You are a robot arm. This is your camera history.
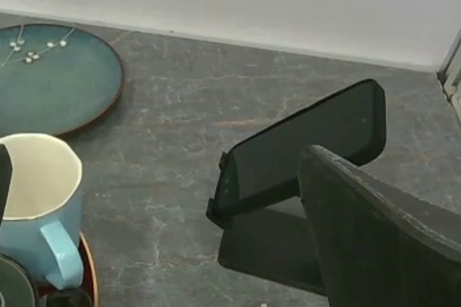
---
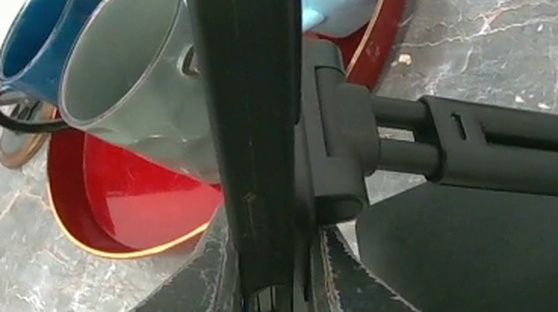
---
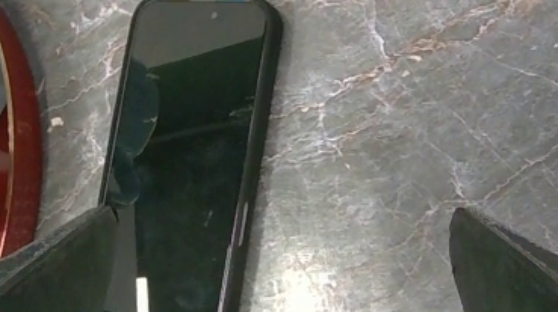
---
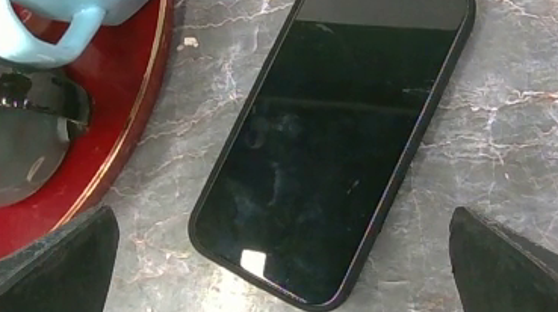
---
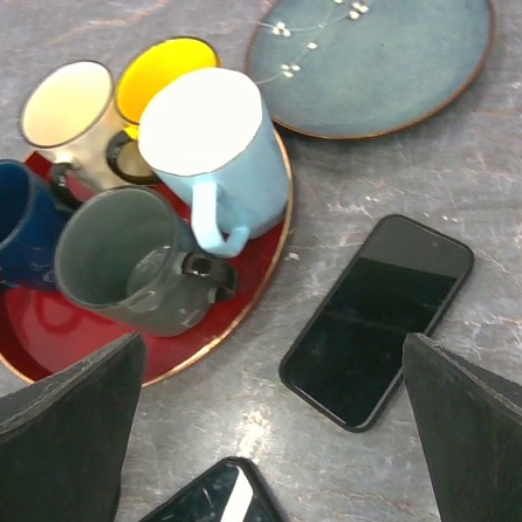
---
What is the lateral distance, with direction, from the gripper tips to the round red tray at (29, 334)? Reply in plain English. Looks like 216 millimetres to the left.
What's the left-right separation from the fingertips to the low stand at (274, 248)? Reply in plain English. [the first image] For the low stand at (274, 248): 106 millimetres to the right.
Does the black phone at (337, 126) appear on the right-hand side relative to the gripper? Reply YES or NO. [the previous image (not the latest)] YES
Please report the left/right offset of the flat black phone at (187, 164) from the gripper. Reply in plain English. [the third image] About 42 millimetres to the left, I think.
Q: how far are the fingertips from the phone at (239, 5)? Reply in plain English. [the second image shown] I'd put it at 87 millimetres.
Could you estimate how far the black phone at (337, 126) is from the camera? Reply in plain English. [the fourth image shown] 248 millimetres.
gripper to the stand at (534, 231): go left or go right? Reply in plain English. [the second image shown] The stand at (534, 231)? right.
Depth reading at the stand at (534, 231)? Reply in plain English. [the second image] Close to 198 millimetres.
